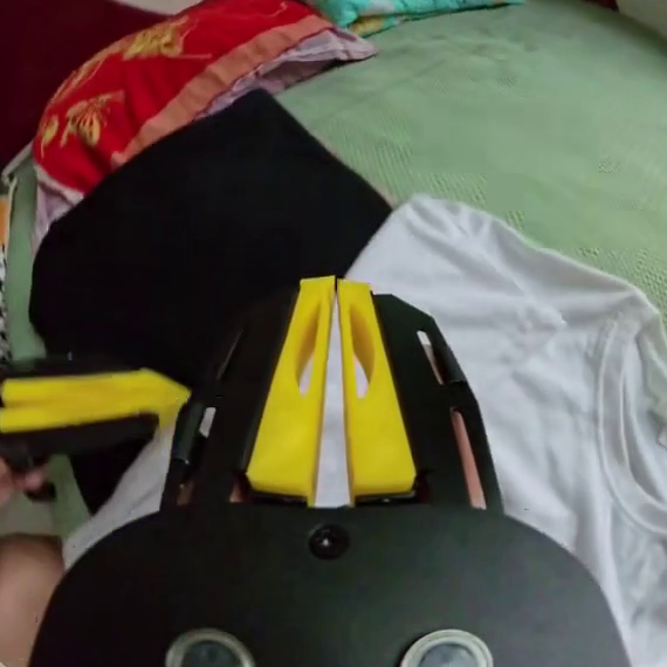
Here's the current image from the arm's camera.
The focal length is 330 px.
Seen from the camera, the surface at (600, 309) lies at a depth of 221 mm.
Seen from the camera, the surface at (87, 77) lies at a depth of 372 mm.
Seen from the camera, the surface at (610, 252) lies at a depth of 246 mm.
Seen from the camera, the surface at (624, 186) lies at a depth of 269 mm.
Seen from the camera, the surface at (97, 479) lies at a depth of 260 mm.
Seen from the camera, the surface at (379, 155) lies at a depth of 354 mm.
